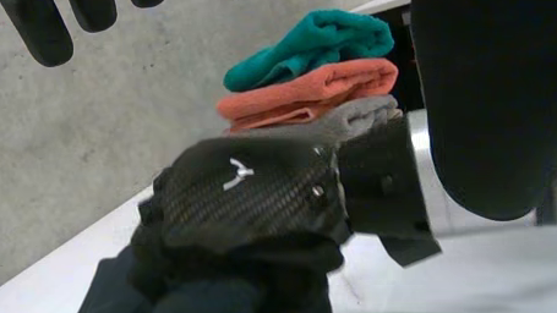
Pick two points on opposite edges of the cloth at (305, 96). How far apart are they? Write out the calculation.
Physical size ≈ 24.3 cm
Edges: (229, 120), (395, 69)
Size in the image = √((395 − 229)² + (120 − 69)²) = 174 px
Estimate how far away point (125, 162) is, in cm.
88.1
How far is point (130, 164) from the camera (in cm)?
88.9
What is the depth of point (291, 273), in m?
0.25
